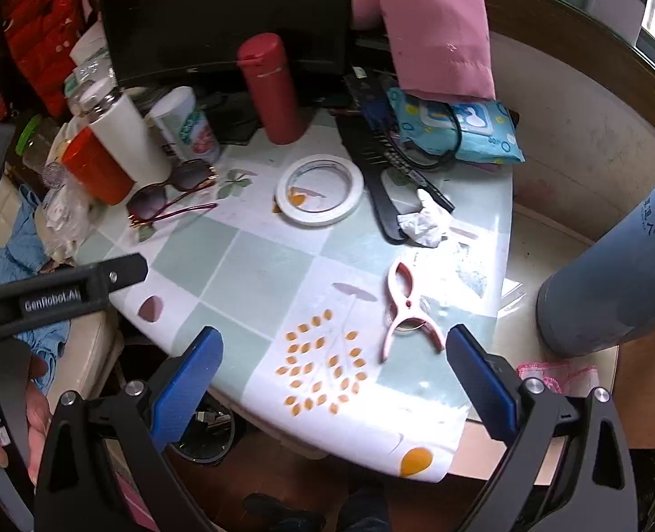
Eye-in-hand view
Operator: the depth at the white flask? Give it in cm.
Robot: 27.6 cm.
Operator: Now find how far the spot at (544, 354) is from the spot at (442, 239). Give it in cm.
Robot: 28.4 cm.
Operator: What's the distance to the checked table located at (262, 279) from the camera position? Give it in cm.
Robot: 29.1 cm.
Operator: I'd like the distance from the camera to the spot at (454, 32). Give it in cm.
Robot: 17.7 cm.
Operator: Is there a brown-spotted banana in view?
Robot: Nope.
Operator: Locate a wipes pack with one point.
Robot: (487, 142)
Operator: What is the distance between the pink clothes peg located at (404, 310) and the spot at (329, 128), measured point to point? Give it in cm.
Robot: 28.4 cm.
